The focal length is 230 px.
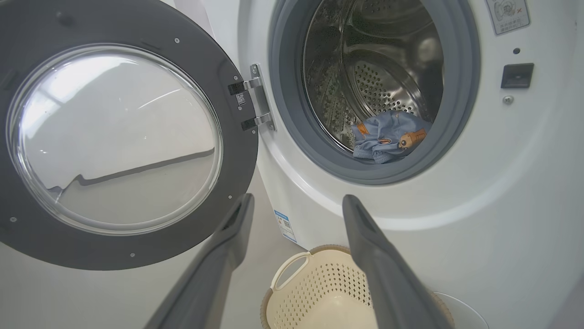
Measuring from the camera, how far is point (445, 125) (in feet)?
0.861

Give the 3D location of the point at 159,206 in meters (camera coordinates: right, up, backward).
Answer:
(-0.266, -0.049, -0.456)

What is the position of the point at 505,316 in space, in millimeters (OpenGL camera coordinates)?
(314, -194, -305)

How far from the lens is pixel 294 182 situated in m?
0.534

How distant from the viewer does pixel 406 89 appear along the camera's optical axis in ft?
1.981

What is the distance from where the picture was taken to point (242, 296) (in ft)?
2.028

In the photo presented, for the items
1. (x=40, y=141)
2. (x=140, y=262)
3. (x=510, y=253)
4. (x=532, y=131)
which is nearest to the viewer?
(x=532, y=131)

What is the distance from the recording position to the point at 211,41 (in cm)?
40.3

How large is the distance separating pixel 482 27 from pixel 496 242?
0.243 m

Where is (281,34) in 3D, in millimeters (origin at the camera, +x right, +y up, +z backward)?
(-13, 250, -374)

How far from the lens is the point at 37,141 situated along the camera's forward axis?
1.101 ft

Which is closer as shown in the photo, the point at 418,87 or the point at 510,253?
the point at 510,253

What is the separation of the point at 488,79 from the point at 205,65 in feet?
1.387

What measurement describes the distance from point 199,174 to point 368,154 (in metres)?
0.349

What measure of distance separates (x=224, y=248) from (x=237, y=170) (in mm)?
439

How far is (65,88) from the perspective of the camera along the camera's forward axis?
1.096 ft

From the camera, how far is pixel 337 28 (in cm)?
63.2

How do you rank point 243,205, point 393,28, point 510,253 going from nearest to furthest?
point 243,205
point 510,253
point 393,28

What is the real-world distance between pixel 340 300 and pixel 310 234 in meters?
0.174

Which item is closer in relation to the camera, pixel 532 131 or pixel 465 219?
pixel 532 131

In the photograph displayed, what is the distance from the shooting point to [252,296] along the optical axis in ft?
2.004

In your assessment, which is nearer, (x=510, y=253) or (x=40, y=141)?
(x=510, y=253)

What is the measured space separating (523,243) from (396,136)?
22.8 centimetres
